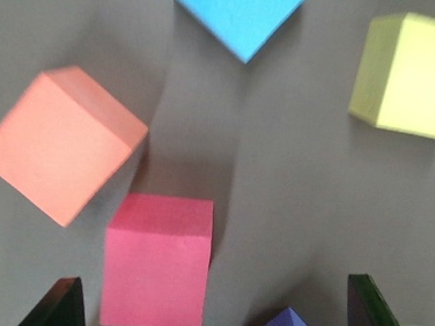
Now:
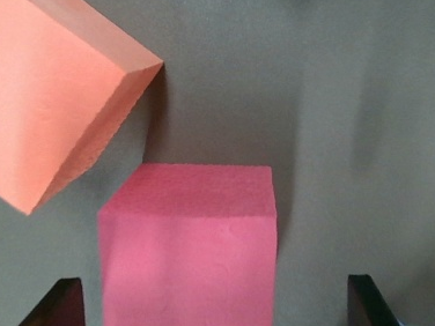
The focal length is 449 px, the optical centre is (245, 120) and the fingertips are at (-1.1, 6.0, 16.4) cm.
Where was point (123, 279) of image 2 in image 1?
[117, 269]
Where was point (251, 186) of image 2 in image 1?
[199, 215]
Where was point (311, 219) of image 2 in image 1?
[237, 236]
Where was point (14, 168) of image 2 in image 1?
[57, 199]
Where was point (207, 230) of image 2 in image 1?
[170, 242]
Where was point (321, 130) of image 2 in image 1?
[247, 179]
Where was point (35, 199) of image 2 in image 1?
[67, 218]
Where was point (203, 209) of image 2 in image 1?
[168, 229]
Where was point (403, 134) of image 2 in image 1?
[299, 187]
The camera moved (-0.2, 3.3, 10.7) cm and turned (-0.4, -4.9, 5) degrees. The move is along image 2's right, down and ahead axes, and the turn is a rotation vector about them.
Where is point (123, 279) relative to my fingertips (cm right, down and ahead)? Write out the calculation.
Same point in image 1: (117, 269)
Lens distortion: small
Without the rotation = (117, 269) rotated by (0.4, 4.9, -5) degrees = (171, 271)
Parallax in x = 171 - 123 = 48 px
Pixels from centre = 171 - 245 = -74 px
Depth = (focal length * move right - pixels from centre * move ahead) / parallax = (449 * (-0.2) - (-74) * 10.7) / 48 = (-89.8 - (-791.8)) / 48 = 702 / 48 = 14.6 cm
Right of the camera = (x - centre x) * depth / focal length = (123 - 245) * 14.6 / 449 = -4.0 cm
Down from the camera = (y - centre y) * depth / focal length = (279 - 120) * 14.6 / 449 = 5.2 cm
From the fingertips = (right, down, depth) - fingertips = (-4.0, 5.2, 14.6) - (-1.1, 6.0, 16.4) = (-2.9, -0.8, -1.8) cm
Between the fingers? maybe
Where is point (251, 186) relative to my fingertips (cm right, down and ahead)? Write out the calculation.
Same point in image 1: (199, 215)
Lens distortion: small
Without the rotation = (199, 215) rotated by (0.4, 4.9, -5) degrees = (246, 213)
Parallax in y = 213 - 186 = 27 px
Pixels from centre = 213 - 120 = 93 px
Depth = (focal length * move down - pixels from centre * move ahead) / parallax = (449 * 3.3 - 93 * 10.7) / 27 = (1481.7 - 995.1) / 27 = 486.6 / 27 = 18.0 cm
Right of the camera = (x - centre x) * depth / focal length = (251 - 245) * 18.0 / 449 = 0.2 cm
Down from the camera = (y - centre y) * depth / focal length = (186 - 120) * 18.0 / 449 = 2.6 cm
From the fingertips = (right, down, depth) - fingertips = (0.2, 2.6, 18.0) - (-1.1, 6.0, 16.4) = (1.3, -3.4, 1.6) cm
Between the fingers? no
